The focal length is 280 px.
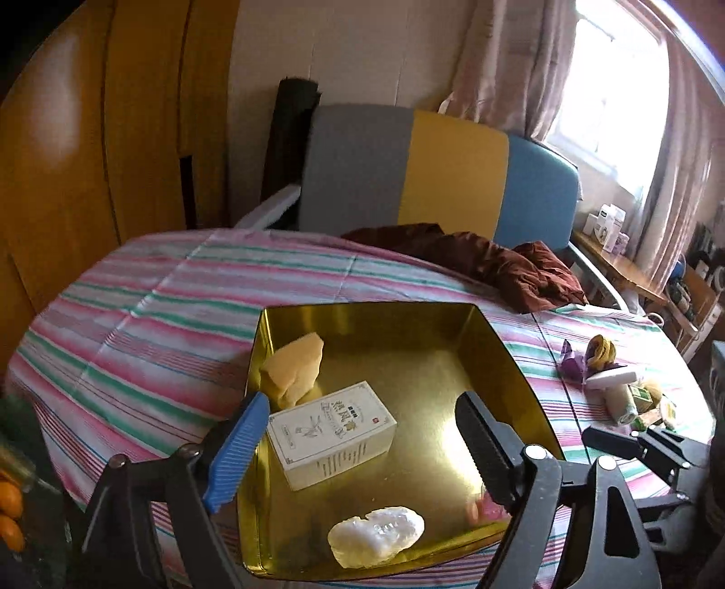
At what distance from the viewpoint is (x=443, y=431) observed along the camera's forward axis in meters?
0.26

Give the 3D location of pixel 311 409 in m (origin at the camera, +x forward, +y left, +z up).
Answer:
(0.214, 0.039, -0.074)

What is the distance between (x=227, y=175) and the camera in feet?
3.83

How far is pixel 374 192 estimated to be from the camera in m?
0.94

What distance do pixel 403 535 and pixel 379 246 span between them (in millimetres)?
644

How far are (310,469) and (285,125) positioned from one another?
1166 millimetres

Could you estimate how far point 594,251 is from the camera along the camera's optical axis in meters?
0.92

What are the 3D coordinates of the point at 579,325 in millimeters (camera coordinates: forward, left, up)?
(453, -461, -18)

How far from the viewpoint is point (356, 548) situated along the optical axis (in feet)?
0.47

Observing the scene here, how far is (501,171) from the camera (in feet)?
2.75

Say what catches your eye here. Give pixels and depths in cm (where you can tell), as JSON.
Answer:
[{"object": "gold metal tray", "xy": [363, 313], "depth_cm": 34.0}, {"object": "white printed box", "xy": [331, 431], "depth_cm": 20.0}, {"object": "clear plastic wad", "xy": [376, 535]}, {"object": "yellow sponge", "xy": [295, 367], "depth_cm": 24.4}]

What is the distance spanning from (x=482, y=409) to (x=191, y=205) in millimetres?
1234

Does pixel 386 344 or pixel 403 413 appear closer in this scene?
pixel 403 413

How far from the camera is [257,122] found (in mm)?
1026

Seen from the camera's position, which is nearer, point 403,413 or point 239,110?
point 403,413

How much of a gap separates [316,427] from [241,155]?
55.40 inches

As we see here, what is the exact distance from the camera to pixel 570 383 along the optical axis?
1.066ft

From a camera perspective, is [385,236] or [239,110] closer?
[385,236]
